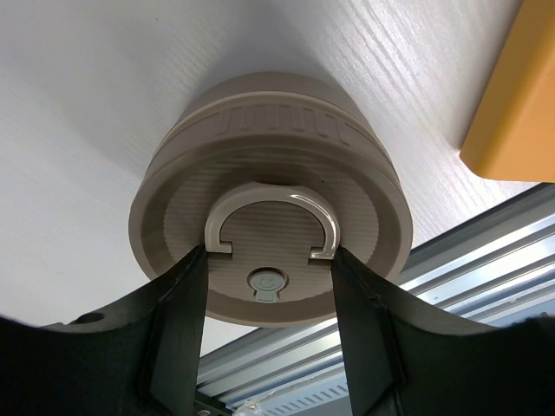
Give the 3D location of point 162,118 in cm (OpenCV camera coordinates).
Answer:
(-5.9, -4.7, 17.1)

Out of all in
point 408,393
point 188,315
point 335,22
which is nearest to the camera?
point 408,393

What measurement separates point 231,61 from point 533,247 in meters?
0.228

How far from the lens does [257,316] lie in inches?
6.66

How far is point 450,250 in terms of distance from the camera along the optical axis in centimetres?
23.2

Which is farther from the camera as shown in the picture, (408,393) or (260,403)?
(260,403)

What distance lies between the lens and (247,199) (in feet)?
0.399

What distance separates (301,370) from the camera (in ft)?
1.097

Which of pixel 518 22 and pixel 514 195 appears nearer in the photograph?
pixel 518 22

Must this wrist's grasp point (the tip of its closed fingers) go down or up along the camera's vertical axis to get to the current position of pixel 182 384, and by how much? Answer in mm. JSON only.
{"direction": "down", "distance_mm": 29}

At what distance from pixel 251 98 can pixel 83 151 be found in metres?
0.114

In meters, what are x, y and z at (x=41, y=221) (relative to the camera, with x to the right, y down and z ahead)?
(-0.153, 0.007, 0.216)

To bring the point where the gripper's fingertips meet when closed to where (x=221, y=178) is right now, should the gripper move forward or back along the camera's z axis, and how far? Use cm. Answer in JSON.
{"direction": "back", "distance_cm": 2.6}

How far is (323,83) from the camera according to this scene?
15.7cm

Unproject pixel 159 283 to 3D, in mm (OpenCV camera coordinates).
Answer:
(-34, 21, 98)

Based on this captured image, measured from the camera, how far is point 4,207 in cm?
20.9

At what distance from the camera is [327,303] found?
0.548ft

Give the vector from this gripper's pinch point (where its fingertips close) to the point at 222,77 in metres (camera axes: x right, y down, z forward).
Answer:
(-0.025, -0.082, 0.009)

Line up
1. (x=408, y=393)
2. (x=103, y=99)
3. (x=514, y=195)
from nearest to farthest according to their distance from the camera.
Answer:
1. (x=408, y=393)
2. (x=103, y=99)
3. (x=514, y=195)

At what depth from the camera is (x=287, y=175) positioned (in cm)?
12.2

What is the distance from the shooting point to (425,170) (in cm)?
19.0

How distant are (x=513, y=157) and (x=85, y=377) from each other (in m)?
0.179

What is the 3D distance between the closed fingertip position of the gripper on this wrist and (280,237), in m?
0.016

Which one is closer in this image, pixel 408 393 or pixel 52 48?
pixel 408 393

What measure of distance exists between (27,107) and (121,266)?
0.119 metres

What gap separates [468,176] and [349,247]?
0.096 m

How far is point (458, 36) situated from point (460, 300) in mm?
198
